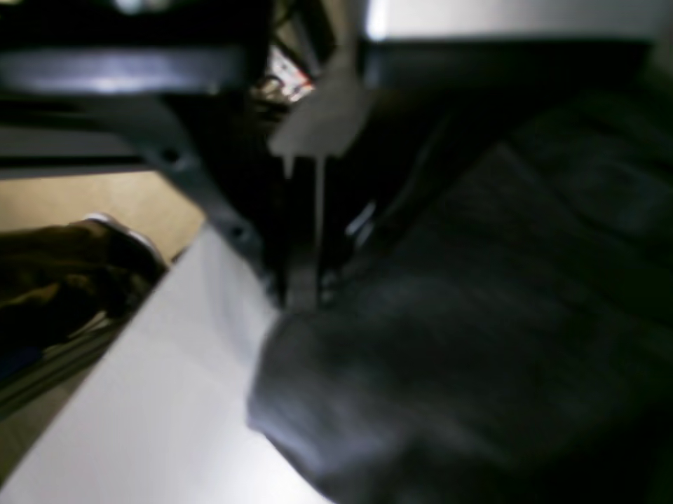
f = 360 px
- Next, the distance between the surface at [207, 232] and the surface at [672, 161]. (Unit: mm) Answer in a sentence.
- The distance separating the surface at [207, 232] and the surface at [672, 161] is roughly 230mm.
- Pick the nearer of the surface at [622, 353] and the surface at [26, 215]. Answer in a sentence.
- Of the surface at [622, 353] and the surface at [26, 215], the lower depth value goes to the surface at [622, 353].
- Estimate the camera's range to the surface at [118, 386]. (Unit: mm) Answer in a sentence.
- Along the camera's viewing axis, the surface at [118, 386] is 278mm out.
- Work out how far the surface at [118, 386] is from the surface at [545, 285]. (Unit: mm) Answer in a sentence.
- The surface at [118, 386] and the surface at [545, 285] sit about 296mm from each other.
